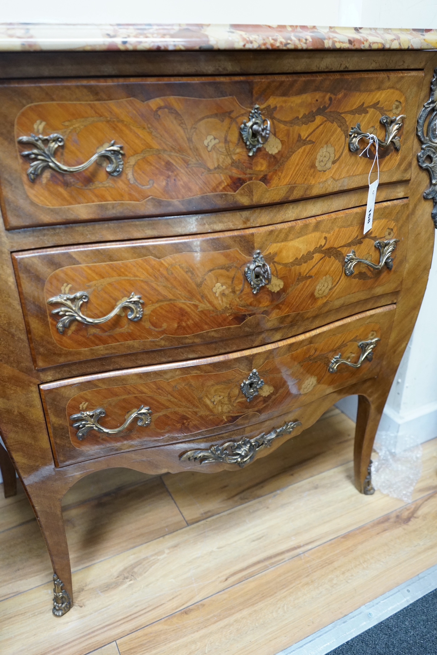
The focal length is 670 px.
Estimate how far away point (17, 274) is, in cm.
95.2
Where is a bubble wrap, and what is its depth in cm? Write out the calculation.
Location: (396, 465)
Edges: (394, 434), (398, 498)
Size in pixels = sqrt((398 - 394)^2 + (498 - 434)^2) = 64 px
Real size ≈ 15.7 cm
Distance = focal length * real size / size in pixels = 670 * 15.7 / 64 = 164.4 cm
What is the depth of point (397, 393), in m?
1.647
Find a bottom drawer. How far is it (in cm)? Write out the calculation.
Location: (211, 391)
Edges: (51, 430), (386, 344)
Size in pixels = sqrt((386 - 51)^2 + (430 - 344)^2) = 346 px
Real size ≈ 59.2 cm
Distance = focal length * real size / size in pixels = 670 * 59.2 / 346 = 114.6 cm
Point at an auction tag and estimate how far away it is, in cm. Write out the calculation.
Location: (370, 206)
Edges: (365, 233), (375, 179)
Size in pixels = sqrt((375 - 365)^2 + (233 - 179)^2) = 55 px
Real size ≈ 9.2 cm
Distance = focal length * real size / size in pixels = 670 * 9.2 / 55 = 112.1 cm
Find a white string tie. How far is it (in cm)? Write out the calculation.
Location: (366, 151)
Edges: (369, 132), (369, 185)
Size in pixels = 185 - 132 = 53 px
Real size ≈ 8.6 cm
Distance = focal length * real size / size in pixels = 670 * 8.6 / 53 = 108.7 cm
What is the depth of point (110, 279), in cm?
99.1
